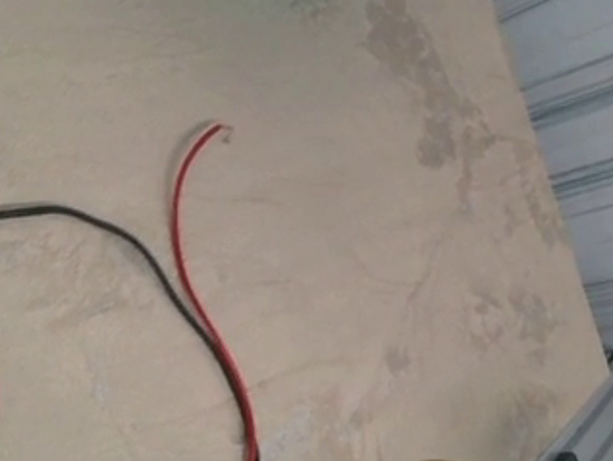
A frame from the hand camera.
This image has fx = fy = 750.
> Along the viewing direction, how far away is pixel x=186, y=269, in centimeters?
34.9 centimeters.
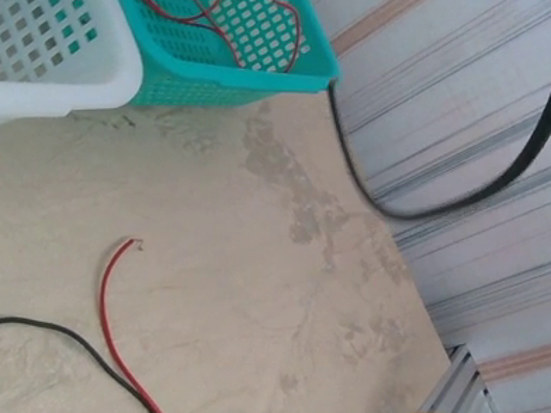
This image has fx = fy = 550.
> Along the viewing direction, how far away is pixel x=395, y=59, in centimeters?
76.8 centimeters.
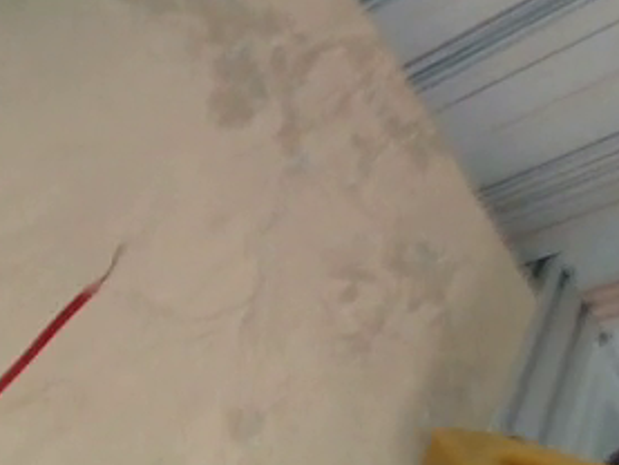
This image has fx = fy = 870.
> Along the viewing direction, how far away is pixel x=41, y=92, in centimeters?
35.2 centimeters.
